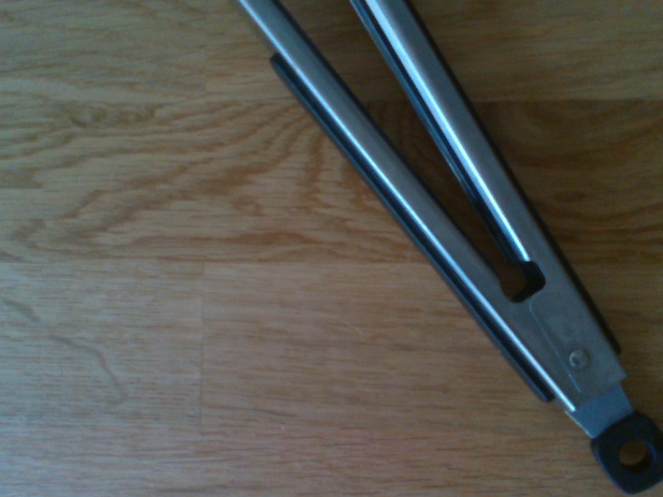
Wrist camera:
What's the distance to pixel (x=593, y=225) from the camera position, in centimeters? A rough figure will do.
20 cm
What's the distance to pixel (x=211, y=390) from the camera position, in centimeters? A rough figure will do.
21 cm
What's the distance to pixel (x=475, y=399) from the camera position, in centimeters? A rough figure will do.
20 cm
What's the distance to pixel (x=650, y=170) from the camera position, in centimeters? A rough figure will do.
20 cm
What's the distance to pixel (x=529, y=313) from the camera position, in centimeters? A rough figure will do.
18 cm
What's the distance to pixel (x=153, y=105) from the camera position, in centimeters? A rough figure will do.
21 cm
